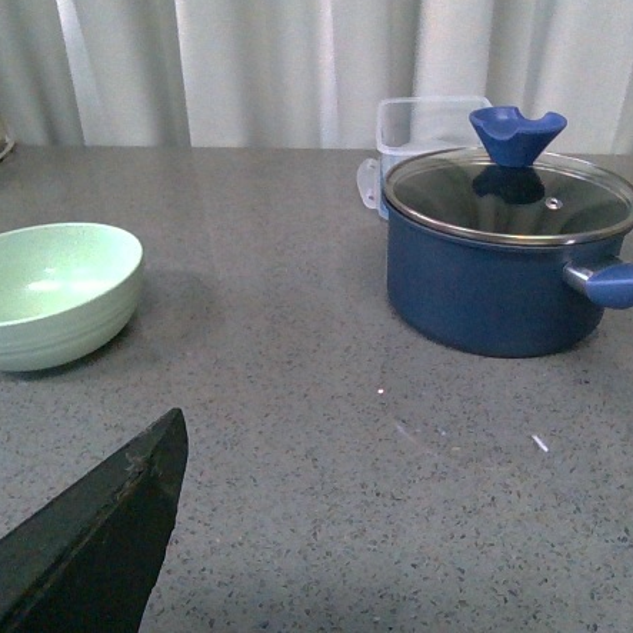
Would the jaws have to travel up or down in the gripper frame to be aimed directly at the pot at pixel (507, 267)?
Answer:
down
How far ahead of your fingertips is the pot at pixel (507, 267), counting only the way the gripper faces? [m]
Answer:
0.221
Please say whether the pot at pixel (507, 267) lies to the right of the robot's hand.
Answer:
Yes
